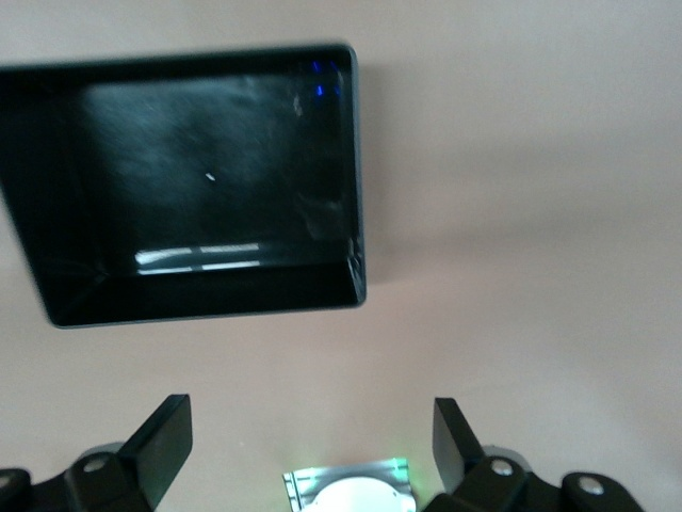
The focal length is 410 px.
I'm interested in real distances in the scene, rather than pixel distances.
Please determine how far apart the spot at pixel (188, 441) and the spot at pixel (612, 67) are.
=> 0.517 m
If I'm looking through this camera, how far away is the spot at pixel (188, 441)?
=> 0.148 m
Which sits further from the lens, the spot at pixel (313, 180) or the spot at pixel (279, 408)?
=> the spot at pixel (279, 408)
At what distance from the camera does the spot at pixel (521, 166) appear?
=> 0.469 m
